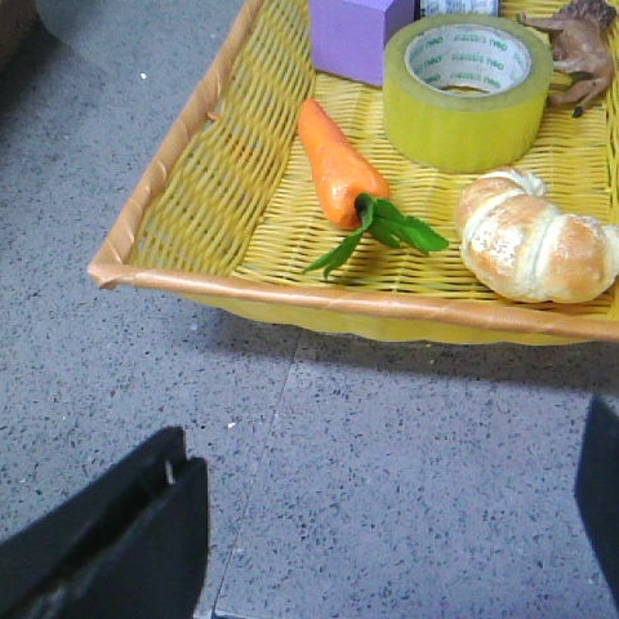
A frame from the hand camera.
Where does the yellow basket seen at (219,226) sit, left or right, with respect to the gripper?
left
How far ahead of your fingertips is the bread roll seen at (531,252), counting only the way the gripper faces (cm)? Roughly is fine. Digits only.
20
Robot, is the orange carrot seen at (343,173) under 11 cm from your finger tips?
No
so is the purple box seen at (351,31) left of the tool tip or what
Yes
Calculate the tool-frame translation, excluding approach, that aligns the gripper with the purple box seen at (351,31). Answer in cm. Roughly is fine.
left by 2, up by 9
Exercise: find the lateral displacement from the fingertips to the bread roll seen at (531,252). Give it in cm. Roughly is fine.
right by 7
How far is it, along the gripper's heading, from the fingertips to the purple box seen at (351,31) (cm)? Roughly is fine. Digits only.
39
